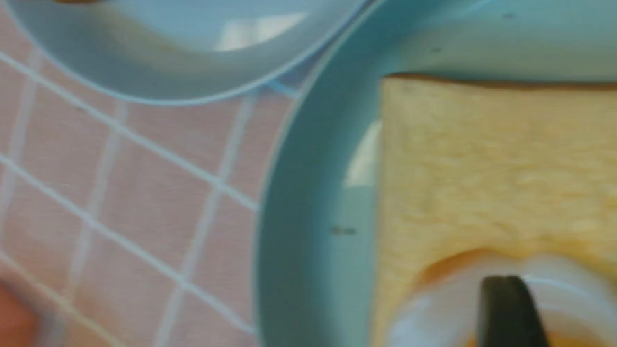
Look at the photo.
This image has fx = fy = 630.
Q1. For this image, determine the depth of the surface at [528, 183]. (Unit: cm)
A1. 15.0

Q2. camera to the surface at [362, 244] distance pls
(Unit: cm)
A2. 19.8

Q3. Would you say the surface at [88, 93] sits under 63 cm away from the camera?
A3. Yep

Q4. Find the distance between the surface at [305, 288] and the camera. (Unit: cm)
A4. 20.3

